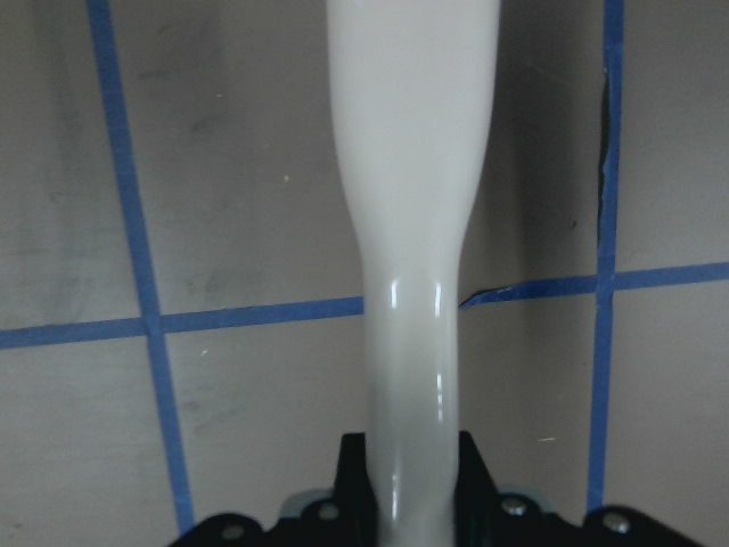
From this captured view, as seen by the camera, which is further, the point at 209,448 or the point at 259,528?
the point at 209,448

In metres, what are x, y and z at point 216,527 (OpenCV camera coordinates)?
(-0.030, 0.050, 0.105)

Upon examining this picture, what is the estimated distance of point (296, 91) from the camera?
0.248 m

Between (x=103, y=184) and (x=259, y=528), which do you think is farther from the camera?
(x=103, y=184)

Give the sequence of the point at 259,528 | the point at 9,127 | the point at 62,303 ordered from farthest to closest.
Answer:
the point at 62,303
the point at 9,127
the point at 259,528

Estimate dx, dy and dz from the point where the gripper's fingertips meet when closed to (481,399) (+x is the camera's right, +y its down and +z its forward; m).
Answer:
(0.052, 0.011, 0.134)

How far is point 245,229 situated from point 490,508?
187 millimetres

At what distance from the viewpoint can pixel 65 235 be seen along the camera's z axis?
0.842ft

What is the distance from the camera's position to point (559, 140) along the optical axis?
0.261 metres

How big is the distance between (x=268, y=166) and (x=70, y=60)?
99 mm

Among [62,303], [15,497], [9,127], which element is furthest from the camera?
[15,497]

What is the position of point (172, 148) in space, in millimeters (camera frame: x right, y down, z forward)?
(-92, -60, 251)

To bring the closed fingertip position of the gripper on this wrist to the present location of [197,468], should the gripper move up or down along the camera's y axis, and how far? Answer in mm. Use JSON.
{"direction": "down", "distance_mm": 49}

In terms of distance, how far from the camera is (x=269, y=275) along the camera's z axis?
0.269 metres

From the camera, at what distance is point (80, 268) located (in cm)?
26.1

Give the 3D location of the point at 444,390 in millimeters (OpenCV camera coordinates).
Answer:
(19, 28, 127)

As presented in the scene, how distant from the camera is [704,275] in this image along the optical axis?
284 mm

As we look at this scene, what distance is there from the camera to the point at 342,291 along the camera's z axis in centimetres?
27.3

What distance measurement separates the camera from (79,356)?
0.892ft

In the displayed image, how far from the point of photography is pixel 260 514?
302 mm

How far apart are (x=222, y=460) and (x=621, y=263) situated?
241 mm

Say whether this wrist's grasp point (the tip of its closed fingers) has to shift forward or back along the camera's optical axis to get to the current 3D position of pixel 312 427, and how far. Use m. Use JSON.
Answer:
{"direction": "forward", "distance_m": 0.131}

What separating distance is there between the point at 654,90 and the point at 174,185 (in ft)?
0.780

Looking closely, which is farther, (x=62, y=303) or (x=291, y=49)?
(x=62, y=303)

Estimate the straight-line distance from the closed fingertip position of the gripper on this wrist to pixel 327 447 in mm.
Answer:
144

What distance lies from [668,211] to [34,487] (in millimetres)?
370

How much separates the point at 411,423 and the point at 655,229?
0.214 metres
